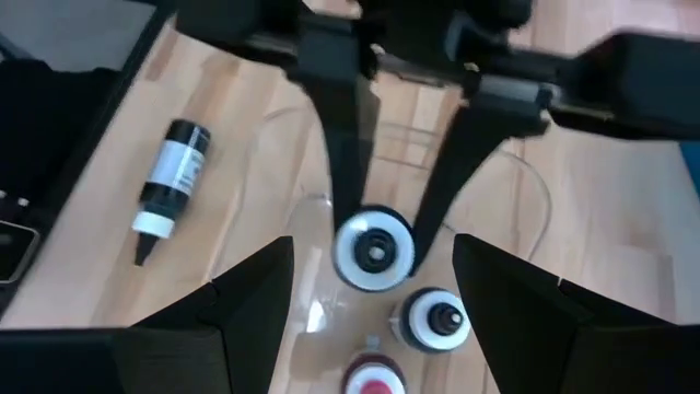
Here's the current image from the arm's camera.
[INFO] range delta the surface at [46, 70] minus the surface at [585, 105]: 23.1cm
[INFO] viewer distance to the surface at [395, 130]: 31.9cm
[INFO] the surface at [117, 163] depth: 31.5cm
